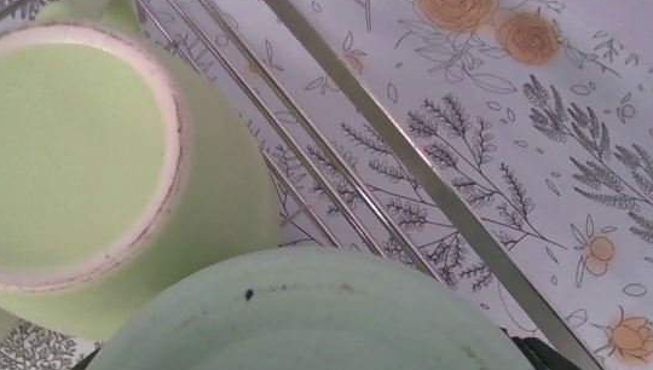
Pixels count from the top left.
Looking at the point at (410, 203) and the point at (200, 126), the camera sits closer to the point at (200, 126).
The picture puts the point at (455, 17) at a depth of 254mm.
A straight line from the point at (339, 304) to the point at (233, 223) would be 55mm long.
